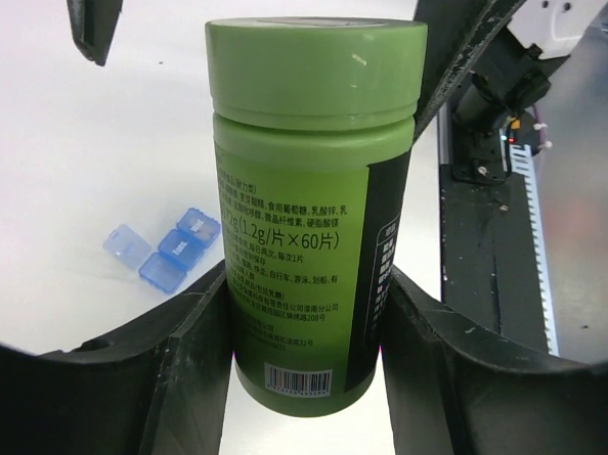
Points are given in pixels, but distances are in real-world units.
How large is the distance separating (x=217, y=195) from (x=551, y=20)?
0.368m

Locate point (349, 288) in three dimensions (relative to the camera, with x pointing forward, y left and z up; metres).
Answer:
(0.098, -0.011, -0.015)

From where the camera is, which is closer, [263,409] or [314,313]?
[314,313]

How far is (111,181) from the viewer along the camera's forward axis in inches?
16.95

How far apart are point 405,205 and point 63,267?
373 millimetres

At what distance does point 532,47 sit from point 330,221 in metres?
0.407

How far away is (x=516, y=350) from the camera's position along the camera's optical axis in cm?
7.4

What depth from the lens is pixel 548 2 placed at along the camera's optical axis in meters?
0.362

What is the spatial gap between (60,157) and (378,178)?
451 mm

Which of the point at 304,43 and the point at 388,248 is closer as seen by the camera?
the point at 304,43

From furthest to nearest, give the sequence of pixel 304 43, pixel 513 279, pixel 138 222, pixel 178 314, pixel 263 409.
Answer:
pixel 513 279 > pixel 138 222 > pixel 263 409 > pixel 178 314 > pixel 304 43

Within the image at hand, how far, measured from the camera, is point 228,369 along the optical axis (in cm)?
12.9

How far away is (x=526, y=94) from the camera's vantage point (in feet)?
1.371

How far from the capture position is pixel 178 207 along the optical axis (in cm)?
43.2

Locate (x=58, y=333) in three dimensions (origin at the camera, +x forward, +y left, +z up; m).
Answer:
(0.366, 0.226, -0.098)

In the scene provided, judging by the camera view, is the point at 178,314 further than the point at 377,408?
No

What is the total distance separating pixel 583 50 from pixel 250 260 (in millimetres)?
775

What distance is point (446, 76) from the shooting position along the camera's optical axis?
0.102 m

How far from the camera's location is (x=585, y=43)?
646 millimetres

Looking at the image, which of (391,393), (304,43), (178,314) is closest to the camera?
(304,43)

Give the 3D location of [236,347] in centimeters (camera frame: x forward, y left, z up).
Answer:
(12.3, 2.0, -3.7)

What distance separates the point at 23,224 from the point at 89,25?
385 mm

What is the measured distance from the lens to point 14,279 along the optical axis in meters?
0.378
